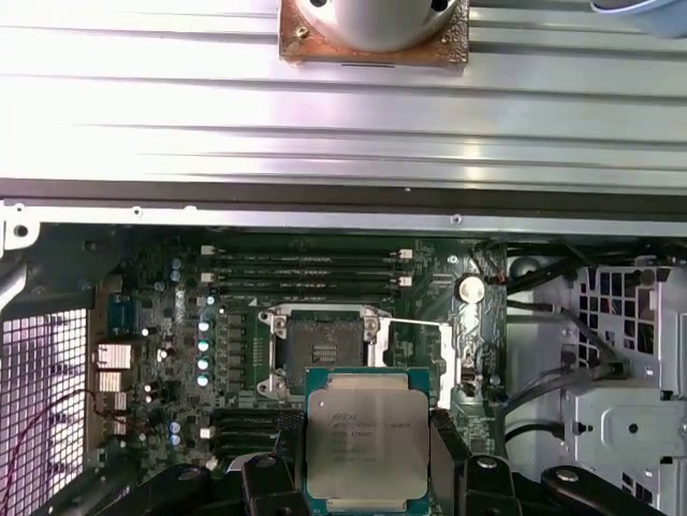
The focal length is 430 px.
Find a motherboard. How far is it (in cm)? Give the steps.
Location: (225, 314)
Endpoints: (131, 353), (505, 353)
Size in the image = 505 - 131 = 374 px
True size ~ 28.5 cm
Depth = focal length * true size / size in the image = 430 * 28.5 / 374 = 32.8 cm
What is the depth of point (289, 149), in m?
0.357
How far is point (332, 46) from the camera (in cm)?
34.5
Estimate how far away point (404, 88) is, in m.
0.361
